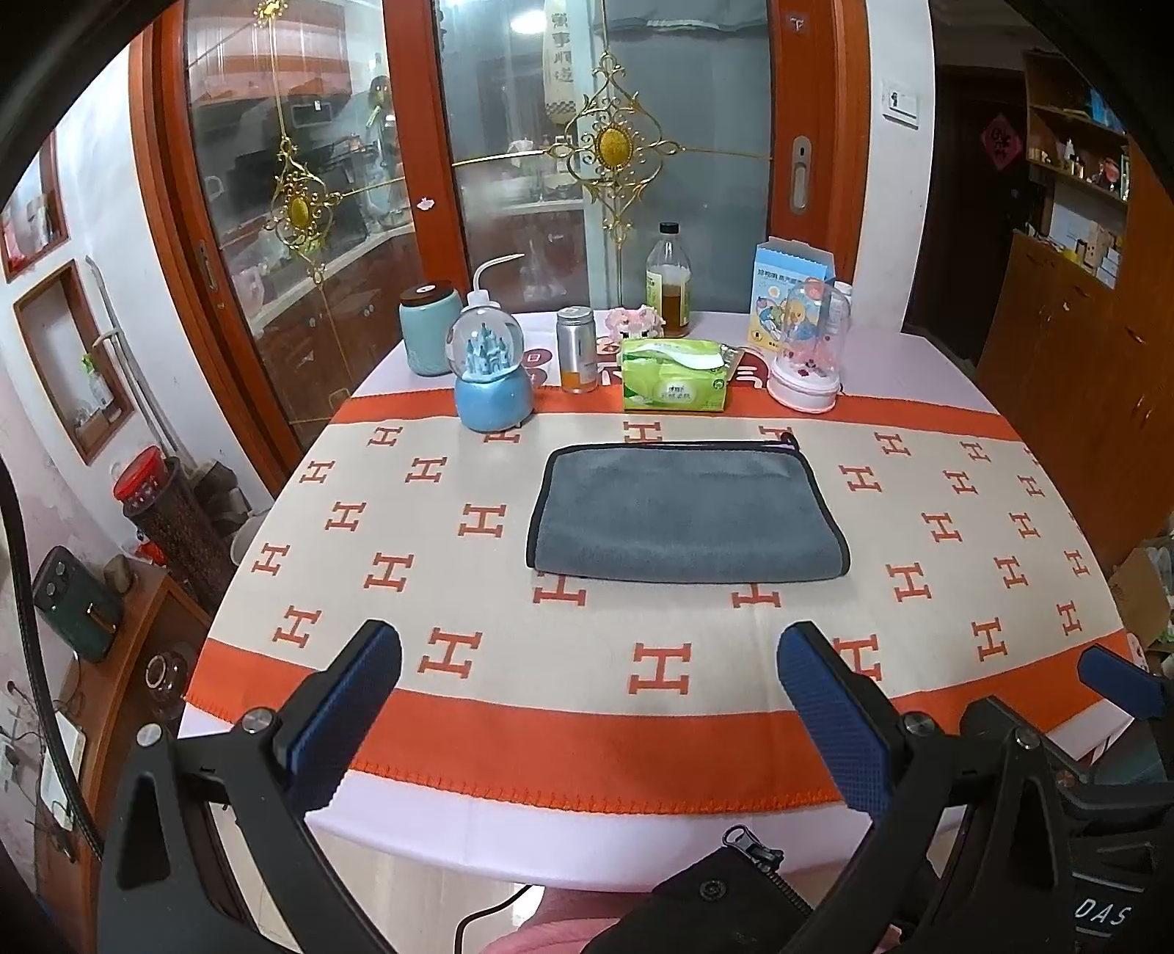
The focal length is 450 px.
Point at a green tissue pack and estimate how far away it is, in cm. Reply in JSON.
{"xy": [666, 372], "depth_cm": 54.0}
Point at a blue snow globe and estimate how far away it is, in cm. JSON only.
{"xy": [483, 349], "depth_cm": 51.1}
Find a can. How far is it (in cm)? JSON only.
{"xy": [577, 323], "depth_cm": 55.7}
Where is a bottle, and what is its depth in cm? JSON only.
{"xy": [666, 273], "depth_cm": 65.9}
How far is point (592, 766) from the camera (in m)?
0.28
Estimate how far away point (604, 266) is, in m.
0.83
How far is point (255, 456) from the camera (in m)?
1.16
